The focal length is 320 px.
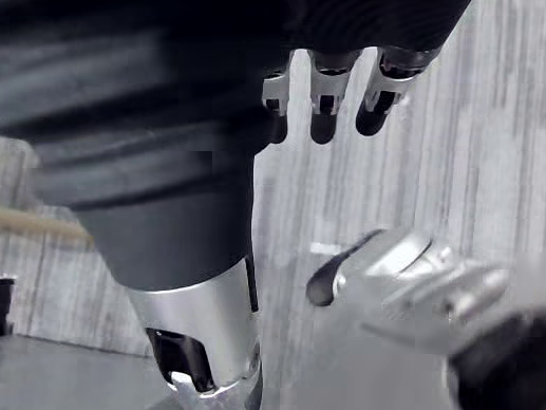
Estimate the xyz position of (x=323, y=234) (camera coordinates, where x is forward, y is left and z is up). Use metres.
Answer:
(0.606, -0.096, -0.055)

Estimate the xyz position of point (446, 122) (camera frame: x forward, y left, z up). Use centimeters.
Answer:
(58.6, -31.4, 15.1)

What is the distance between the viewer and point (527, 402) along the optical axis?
12.4 cm

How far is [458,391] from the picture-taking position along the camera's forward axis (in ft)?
0.48

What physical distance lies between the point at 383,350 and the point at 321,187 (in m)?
0.45

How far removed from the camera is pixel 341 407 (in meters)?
0.18

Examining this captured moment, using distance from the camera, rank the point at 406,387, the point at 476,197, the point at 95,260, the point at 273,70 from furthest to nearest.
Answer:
the point at 95,260
the point at 476,197
the point at 406,387
the point at 273,70

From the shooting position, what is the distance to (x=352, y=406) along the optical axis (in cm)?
18.0

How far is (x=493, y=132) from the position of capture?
0.56m

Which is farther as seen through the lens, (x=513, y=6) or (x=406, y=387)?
(x=513, y=6)

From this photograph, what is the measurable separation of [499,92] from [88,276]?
90.4 centimetres

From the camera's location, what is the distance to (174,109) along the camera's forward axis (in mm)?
46

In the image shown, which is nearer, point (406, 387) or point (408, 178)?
point (406, 387)

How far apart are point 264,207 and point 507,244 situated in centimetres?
42.3

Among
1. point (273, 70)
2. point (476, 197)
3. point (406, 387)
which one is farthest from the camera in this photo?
point (476, 197)

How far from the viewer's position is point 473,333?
6.31 inches

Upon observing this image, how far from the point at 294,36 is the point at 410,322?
19.0 cm

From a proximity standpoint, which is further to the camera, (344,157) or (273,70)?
(344,157)

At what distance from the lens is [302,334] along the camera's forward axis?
0.58 metres

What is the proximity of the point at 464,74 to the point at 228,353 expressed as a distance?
68.9 cm

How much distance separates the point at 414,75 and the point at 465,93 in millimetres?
550

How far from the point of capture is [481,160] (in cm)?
55.7

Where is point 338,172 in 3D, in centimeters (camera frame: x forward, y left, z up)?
(62.0, -12.6, 6.3)
